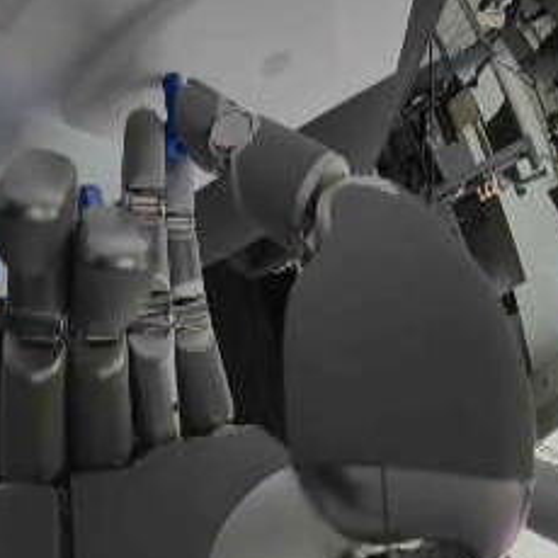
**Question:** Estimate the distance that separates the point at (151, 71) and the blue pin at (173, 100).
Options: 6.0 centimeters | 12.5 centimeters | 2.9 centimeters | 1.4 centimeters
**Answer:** 1.4 centimeters

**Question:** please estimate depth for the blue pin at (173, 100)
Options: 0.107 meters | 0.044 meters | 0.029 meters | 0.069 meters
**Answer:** 0.107 meters

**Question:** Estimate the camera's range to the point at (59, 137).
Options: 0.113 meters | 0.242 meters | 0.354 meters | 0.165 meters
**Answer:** 0.113 meters

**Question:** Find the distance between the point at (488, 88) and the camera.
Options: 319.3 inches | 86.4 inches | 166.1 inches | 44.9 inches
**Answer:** 86.4 inches

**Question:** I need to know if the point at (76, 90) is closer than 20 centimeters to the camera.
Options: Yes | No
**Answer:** Yes

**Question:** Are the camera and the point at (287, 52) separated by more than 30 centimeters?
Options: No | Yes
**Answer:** No

